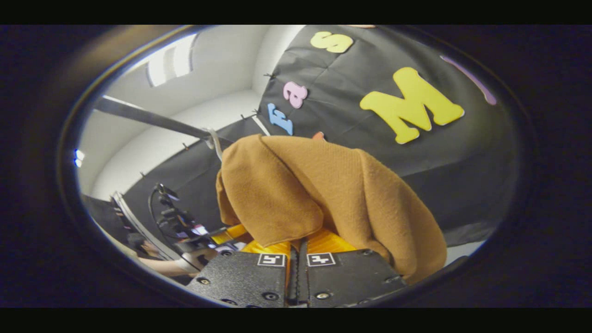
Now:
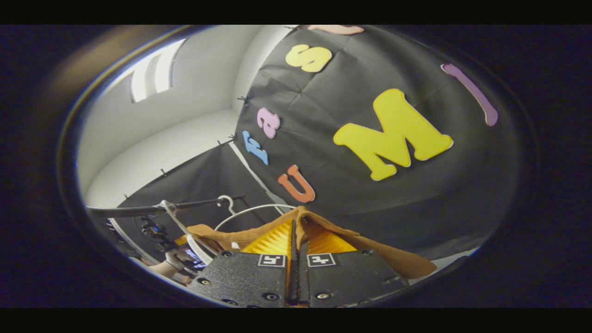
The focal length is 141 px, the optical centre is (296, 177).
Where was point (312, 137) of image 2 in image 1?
[339, 104]
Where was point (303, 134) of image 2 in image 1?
[331, 102]
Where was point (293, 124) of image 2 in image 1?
[321, 94]
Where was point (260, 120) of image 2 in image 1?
[286, 93]
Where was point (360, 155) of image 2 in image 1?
[385, 119]
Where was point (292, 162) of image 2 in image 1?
[318, 129]
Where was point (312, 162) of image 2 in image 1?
[338, 128]
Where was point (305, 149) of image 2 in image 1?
[332, 115]
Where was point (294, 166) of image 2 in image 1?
[320, 133]
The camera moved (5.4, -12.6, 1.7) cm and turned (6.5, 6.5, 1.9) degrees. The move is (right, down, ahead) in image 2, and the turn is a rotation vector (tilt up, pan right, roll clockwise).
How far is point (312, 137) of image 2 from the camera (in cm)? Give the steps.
Same point in image 1: (339, 104)
Lens distortion: too large to triangulate
Depth ≈ 56.8 cm
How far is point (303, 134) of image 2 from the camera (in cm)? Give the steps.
Same point in image 1: (331, 102)
Lens distortion: too large to triangulate
Depth ≈ 58.8 cm
